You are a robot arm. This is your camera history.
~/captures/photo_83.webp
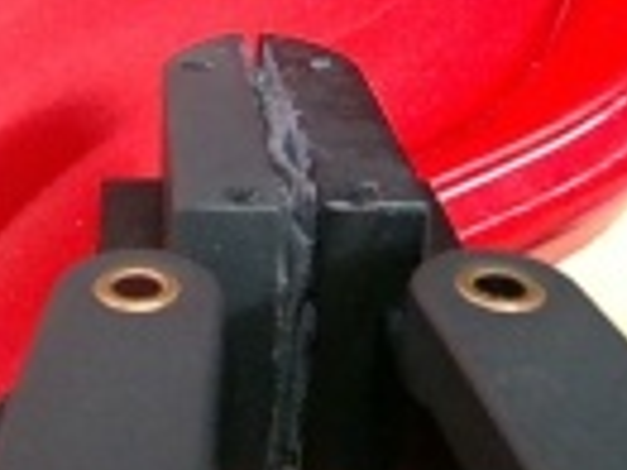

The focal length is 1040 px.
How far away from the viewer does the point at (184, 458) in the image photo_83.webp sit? 2.4 inches.
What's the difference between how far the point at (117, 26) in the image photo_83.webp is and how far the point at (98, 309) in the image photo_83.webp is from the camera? 2.1 inches.
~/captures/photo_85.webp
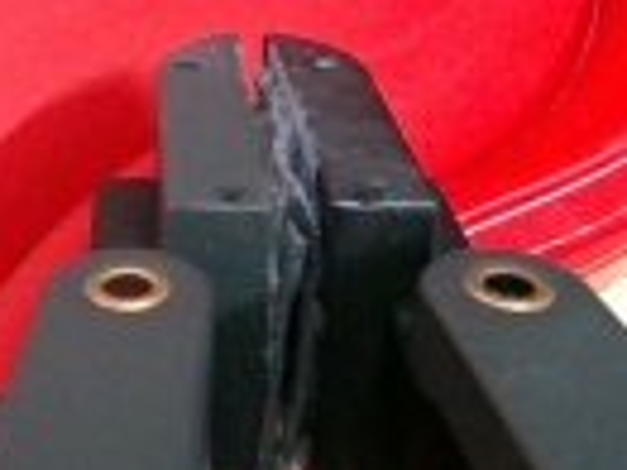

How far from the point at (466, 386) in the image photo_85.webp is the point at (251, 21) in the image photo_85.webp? 2.9 inches.
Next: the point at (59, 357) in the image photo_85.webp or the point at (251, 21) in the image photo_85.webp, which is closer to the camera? The point at (59, 357) in the image photo_85.webp.
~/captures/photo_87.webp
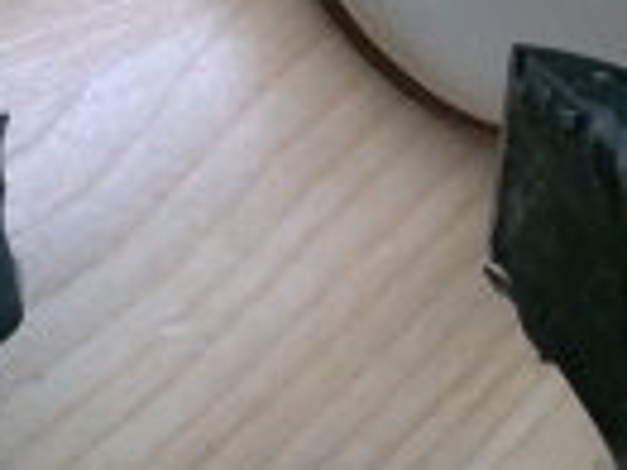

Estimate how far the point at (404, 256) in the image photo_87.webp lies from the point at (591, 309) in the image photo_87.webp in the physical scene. 2.9 inches.
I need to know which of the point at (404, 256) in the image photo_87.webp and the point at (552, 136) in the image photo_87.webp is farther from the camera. The point at (404, 256) in the image photo_87.webp.
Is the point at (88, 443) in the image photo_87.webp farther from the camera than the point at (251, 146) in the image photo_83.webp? Yes.
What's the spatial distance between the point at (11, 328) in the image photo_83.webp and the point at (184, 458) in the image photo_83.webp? 2.1 inches.
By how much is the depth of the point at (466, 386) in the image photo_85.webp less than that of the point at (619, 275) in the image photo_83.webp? 18.0 inches.
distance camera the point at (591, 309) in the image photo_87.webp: 3.6 inches.
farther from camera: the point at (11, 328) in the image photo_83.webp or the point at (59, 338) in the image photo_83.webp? The point at (11, 328) in the image photo_83.webp.
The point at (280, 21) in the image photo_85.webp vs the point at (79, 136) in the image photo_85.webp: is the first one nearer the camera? No.
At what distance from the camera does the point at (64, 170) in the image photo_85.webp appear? 4.0 inches.
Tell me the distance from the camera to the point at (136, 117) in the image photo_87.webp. 6.0 inches.
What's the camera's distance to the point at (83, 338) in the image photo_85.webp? 2.6 inches.
